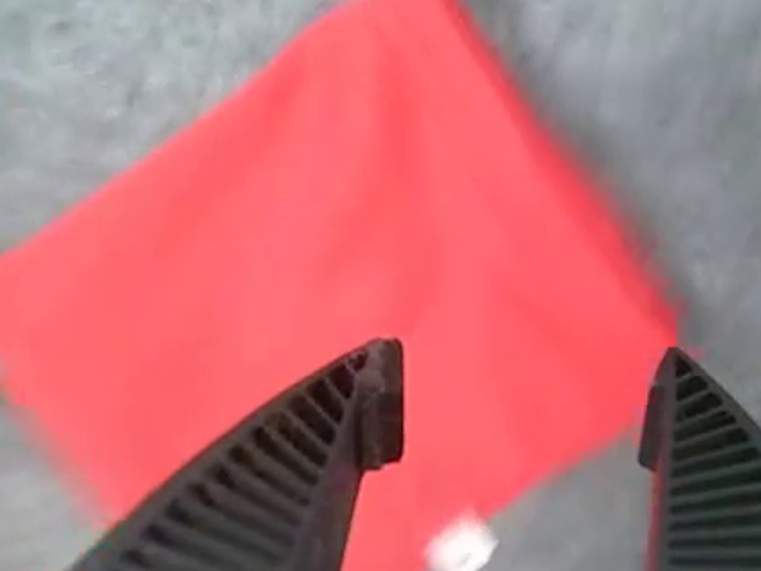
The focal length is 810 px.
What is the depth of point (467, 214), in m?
0.25
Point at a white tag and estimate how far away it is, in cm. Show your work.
Pixel: (463, 546)
Edges: (445, 530), (477, 569)
Apparent size = sqrt((477 - 445)**2 + (569 - 530)**2) = 50 px
Real size ~ 1.6 cm
Depth = focal length * real size / apparent size = 810 * 1.6 / 50 = 25.9 cm
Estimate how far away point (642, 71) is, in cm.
25.4
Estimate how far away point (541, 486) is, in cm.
25.8
